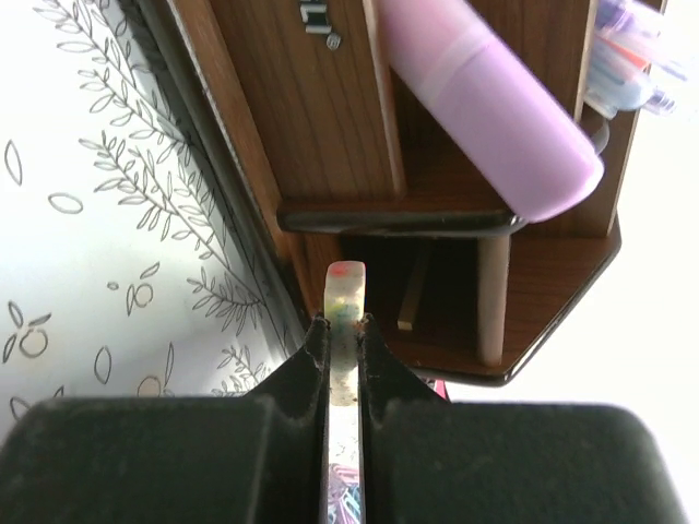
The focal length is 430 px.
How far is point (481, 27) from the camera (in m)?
0.09
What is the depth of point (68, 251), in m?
0.09
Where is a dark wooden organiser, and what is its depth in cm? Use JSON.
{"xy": [311, 135], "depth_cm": 10.9}
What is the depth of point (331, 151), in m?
0.11
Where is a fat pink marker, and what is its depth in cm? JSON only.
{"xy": [504, 119], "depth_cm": 8.5}
